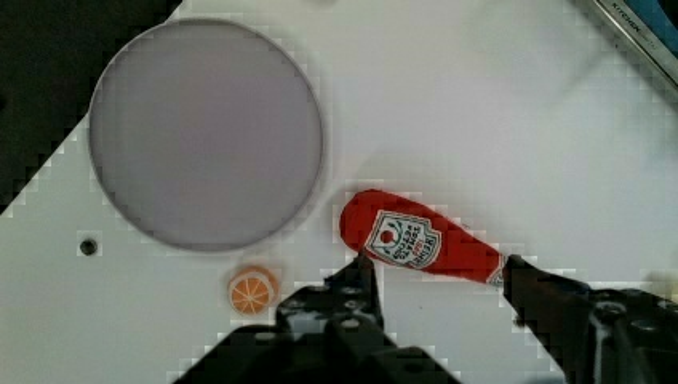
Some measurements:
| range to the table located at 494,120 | 0.55 m |
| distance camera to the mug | Not in the image |
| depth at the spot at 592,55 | 0.55 m |
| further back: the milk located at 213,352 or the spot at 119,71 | Not in frame |
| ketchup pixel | 424,240 |
